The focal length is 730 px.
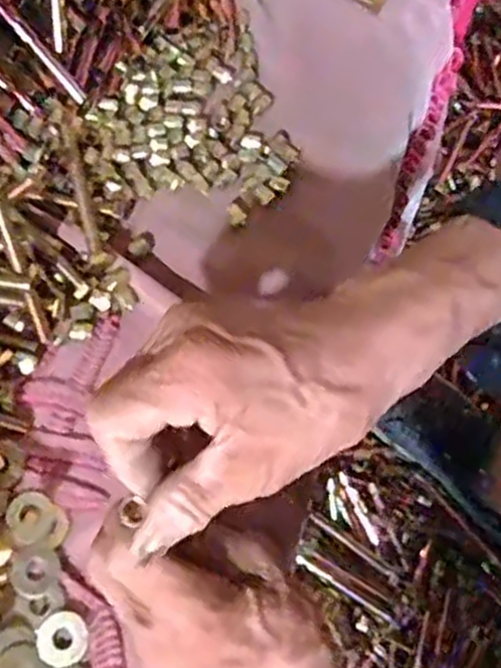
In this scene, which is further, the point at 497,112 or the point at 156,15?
the point at 497,112

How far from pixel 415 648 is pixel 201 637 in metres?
0.47

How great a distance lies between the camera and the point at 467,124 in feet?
3.00

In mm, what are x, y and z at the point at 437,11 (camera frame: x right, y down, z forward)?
(150, -259, 558)

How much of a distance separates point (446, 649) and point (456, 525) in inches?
4.34

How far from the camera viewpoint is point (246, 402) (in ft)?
0.92

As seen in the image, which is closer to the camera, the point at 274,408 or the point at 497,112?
the point at 274,408

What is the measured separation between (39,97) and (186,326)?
279 mm

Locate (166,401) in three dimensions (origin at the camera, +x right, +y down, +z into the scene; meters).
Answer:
(-0.032, 0.024, 0.278)

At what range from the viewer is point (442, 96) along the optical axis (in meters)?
0.59

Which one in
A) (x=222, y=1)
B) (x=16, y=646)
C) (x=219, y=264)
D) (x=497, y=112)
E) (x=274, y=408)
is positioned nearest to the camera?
(x=274, y=408)

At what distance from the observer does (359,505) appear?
2.463 feet

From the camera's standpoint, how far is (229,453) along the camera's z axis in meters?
0.30

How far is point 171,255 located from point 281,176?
94mm

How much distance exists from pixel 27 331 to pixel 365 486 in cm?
43.2

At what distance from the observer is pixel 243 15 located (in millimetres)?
534

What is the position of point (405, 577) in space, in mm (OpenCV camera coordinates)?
(147, 227, 745)

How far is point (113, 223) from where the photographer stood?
1.526 feet

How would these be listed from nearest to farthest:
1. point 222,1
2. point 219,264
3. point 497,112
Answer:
point 219,264
point 222,1
point 497,112

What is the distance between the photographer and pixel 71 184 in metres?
0.46

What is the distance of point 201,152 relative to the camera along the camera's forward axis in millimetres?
491

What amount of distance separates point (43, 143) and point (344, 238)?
21.4 centimetres

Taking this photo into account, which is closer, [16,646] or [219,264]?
[16,646]
